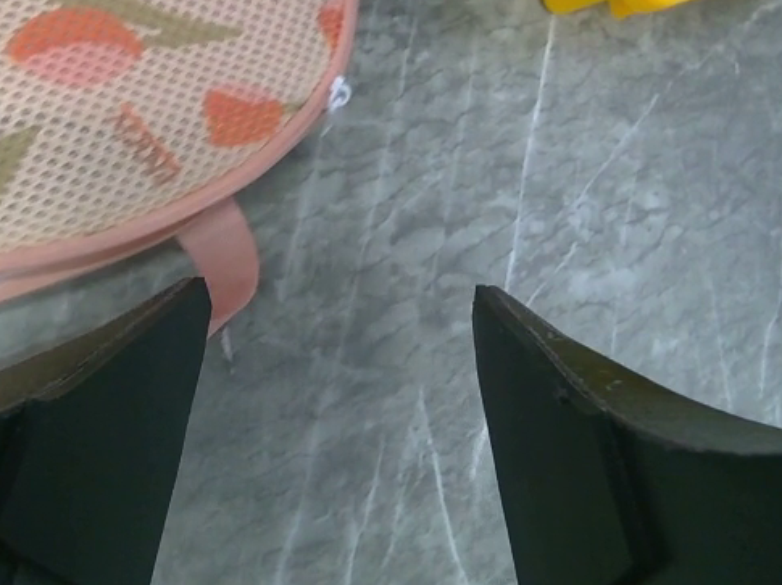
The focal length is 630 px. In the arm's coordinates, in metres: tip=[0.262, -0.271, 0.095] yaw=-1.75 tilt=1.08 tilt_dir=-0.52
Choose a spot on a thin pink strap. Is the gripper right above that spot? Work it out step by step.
Thin pink strap: at (216, 240)
Going straight down, the gripper lands at: (238, 292)
Error right in the picture ≈ -0.011 m
Error up in the picture ≈ 0.016 m
Picture right, in the arm's axes = (cos(yaw), sin(yaw)) = (cos(-1.75), sin(-1.75)) = (-0.178, -0.984)
Picture up, in the arm's axes = (-sin(yaw), cos(yaw)) = (0.984, -0.178)
Move = error right × picture right + error up × picture up = -0.011 × (-0.178, -0.984) + 0.016 × (0.984, -0.178) = (0.018, 0.008) m
Goal = tip + move = (0.262, -0.271) + (0.018, 0.008) = (0.280, -0.263) m
Distance to move = √(0.018² + 0.008²) = 0.01970 m
Lined up (within 0.02 m)? 0.01970 < 0.02, so yes
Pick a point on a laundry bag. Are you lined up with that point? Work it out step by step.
Laundry bag: at (102, 20)
Going straight down, the gripper lands at: (238, 292)
Error right in the picture ≈ -0.051 m
Error up in the picture ≈ 0.069 m
Picture right, in the arm's axes = (cos(yaw), sin(yaw)) = (cos(-1.75), sin(-1.75)) = (-0.178, -0.984)
Picture up, in the arm's axes = (-sin(yaw), cos(yaw)) = (0.984, -0.178)
Move = error right × picture right + error up × picture up = -0.051 × (-0.178, -0.984) + 0.069 × (0.984, -0.178) = (0.077, 0.038) m
Goal = tip + move = (0.262, -0.271) + (0.077, 0.038) = (0.339, -0.233) m
Distance to move = √(0.077² + 0.038²) = 0.086 m
Lined up (within 0.02 m)? 0.086 ≥ 0.02, so no
